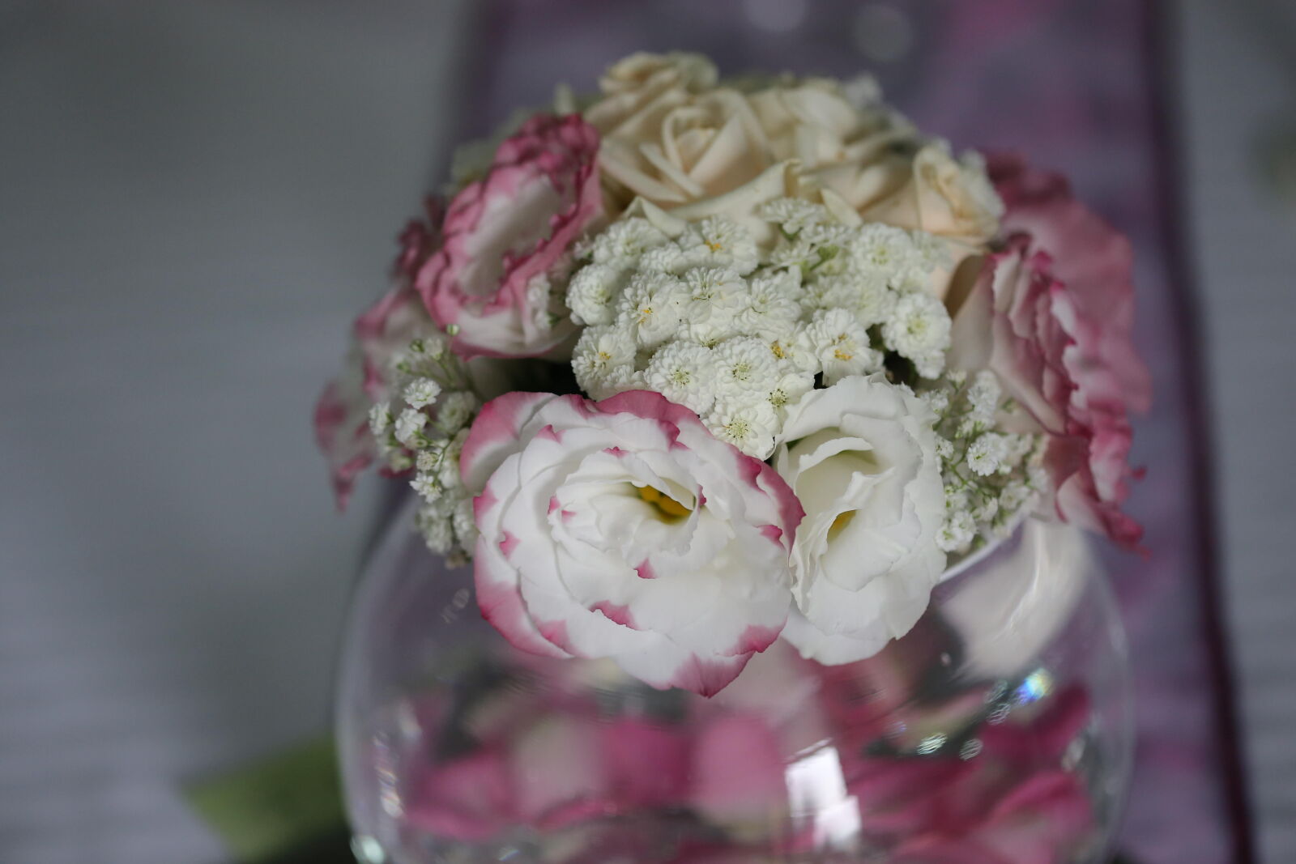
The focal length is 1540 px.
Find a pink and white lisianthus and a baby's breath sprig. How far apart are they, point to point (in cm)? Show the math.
Pink and white lisianthus: pixel (628, 537), depth ≈ 26.8 cm
Baby's breath sprig: pixel (432, 440), depth ≈ 29.4 cm
Gap across the image ≈ 4.1 cm
Depth gap = 29.4 - 26.8 = 2.6 cm
Total distance = √(gap across the image² + depth gap²) = √(4.1² + 2.6²) = 4.9 cm
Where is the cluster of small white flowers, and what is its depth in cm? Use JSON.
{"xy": [753, 312], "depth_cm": 27.3}
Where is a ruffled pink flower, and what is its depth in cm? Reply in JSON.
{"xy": [1063, 342], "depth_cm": 28.5}
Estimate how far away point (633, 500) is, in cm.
27.6
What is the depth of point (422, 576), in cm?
34.3
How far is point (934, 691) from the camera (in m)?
0.315
